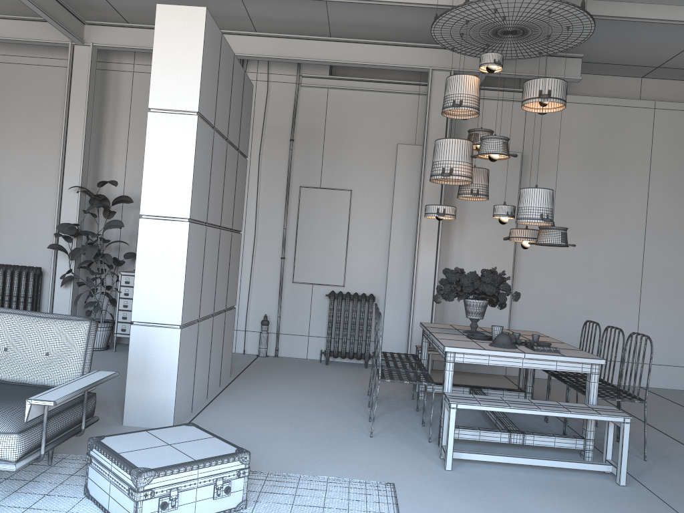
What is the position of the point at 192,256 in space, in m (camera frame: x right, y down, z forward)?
(-1.18, 0.00, 4.69)

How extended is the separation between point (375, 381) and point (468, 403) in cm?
124

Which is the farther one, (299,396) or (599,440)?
(299,396)

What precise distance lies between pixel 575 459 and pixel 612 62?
5703 mm

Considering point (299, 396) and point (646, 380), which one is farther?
point (646, 380)

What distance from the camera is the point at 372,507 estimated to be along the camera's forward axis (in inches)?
133

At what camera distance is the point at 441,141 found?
561cm

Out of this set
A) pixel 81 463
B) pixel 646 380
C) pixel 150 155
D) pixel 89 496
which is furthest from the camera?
pixel 646 380

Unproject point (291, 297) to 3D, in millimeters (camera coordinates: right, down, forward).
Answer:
(-692, 564, 8131)

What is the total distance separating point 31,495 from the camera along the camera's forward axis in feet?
10.4

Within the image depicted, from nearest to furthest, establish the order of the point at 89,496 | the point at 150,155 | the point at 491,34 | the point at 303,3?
the point at 89,496 < the point at 150,155 < the point at 491,34 < the point at 303,3

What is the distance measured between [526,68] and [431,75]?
119cm

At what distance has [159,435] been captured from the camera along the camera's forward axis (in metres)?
3.38

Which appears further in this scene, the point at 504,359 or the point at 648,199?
the point at 648,199

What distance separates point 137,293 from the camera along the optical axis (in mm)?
4539

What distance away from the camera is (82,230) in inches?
301

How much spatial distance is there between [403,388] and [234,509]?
12.3ft

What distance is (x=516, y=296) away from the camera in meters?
5.35

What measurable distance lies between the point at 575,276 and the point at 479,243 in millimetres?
1406

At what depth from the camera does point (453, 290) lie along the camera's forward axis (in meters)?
5.62

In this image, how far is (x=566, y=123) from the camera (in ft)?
26.4

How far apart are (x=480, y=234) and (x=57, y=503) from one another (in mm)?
6050

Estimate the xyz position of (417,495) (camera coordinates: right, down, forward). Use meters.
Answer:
(0.46, 1.46, 3.60)
